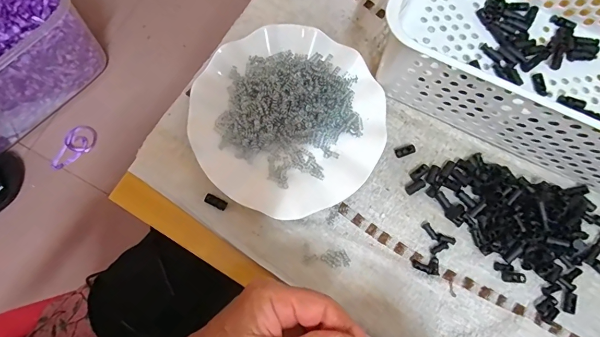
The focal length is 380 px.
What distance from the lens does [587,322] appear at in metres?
0.357

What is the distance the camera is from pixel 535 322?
1.155 ft

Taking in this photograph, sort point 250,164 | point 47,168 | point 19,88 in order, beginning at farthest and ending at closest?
point 47,168 → point 19,88 → point 250,164

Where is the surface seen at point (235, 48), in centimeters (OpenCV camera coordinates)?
(-6.4, -11.9, 36.5)

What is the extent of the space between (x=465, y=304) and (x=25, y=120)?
2.938 ft

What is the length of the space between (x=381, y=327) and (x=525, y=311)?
0.133 meters

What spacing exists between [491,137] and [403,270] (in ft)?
0.497

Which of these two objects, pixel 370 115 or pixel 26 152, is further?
pixel 26 152

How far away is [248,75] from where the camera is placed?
0.371 m

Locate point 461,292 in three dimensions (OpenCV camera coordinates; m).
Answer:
(0.147, 0.114, 0.354)

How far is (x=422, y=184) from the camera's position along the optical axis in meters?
0.369

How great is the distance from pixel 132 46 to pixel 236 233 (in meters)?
0.749

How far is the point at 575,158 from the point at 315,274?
0.248 m

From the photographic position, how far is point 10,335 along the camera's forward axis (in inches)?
14.29

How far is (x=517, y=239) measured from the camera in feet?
1.177

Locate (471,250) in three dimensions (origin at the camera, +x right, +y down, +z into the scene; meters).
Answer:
(0.161, 0.077, 0.363)

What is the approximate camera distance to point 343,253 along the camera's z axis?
0.350 m

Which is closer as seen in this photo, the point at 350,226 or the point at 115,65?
the point at 350,226

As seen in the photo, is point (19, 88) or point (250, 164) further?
point (19, 88)

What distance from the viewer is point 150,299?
0.360m

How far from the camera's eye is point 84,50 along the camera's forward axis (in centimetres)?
79.5

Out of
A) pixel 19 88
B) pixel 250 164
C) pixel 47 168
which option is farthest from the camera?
pixel 47 168

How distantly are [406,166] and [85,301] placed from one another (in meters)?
0.358
